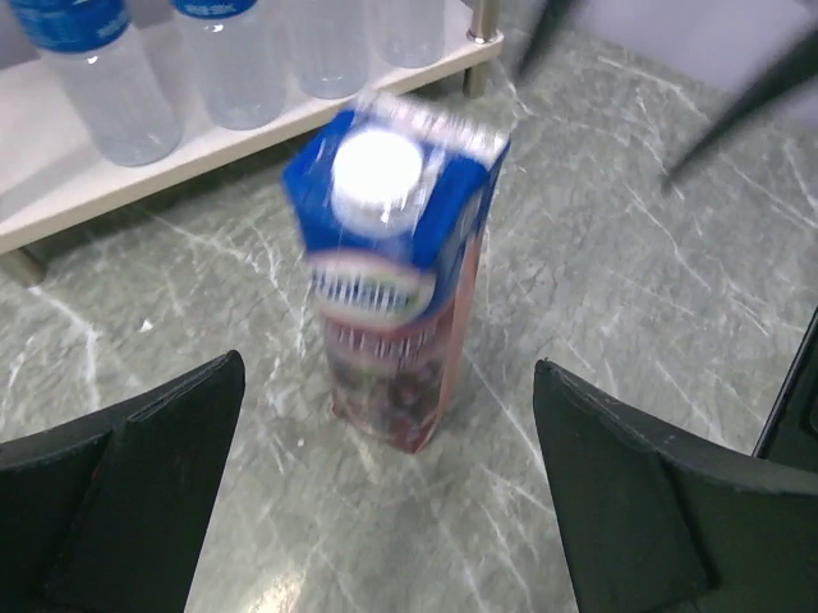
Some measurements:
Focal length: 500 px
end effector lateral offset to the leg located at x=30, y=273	left by 301 millimetres
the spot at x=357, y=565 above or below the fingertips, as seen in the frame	below
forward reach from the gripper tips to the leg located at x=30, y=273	191 millimetres
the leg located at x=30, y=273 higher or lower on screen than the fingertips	higher
